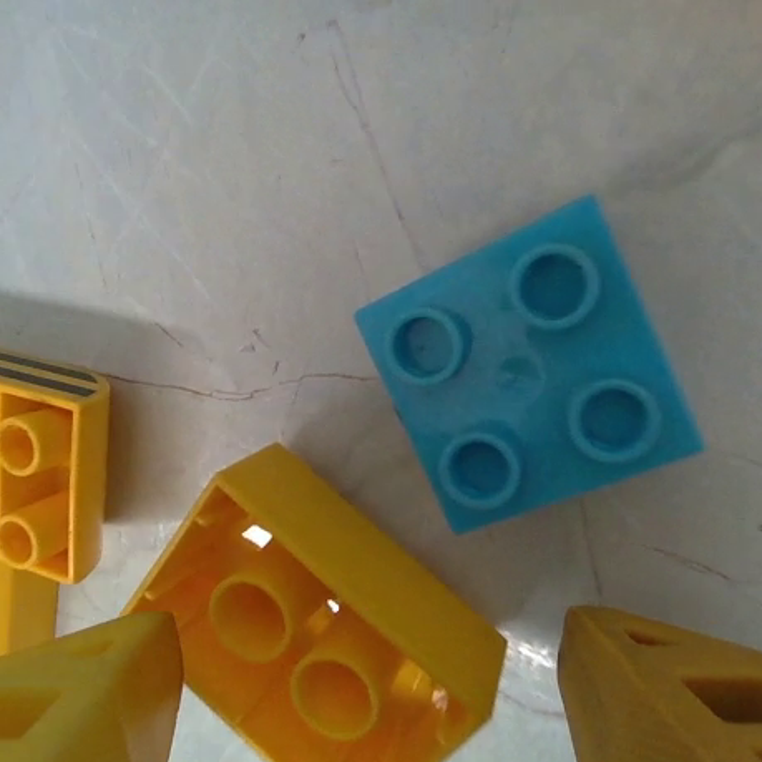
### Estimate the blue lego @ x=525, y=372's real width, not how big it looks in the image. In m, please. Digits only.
0.03

